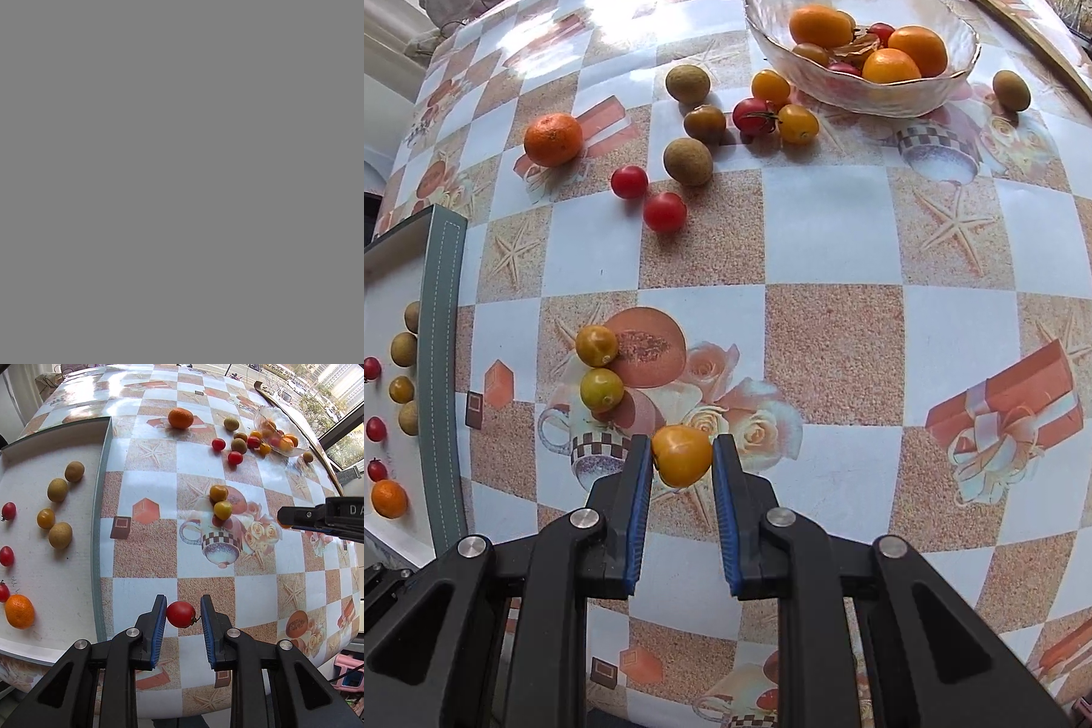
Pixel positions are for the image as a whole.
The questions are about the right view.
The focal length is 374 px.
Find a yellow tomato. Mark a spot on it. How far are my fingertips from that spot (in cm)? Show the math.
Where the fingertips would meet: pixel (682, 457), depth ≈ 12.9 cm
Yellow tomato: pixel (681, 455), depth ≈ 11.6 cm
Forward = object depth - fingertip depth = 11.6 - 12.9 = -1.3 cm
Right of the fingertips ≈ -0.1 cm
Down from the fingertips ≈ -0.4 cm
Distance = sqrt(forward^2 + right^2 + down^2) = sqrt((-1.3)^2 + (-0.1)^2 + (-0.4)^2) = 1.4 cm
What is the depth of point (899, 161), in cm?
14.8
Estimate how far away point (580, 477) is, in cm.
19.8
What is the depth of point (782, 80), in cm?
15.5
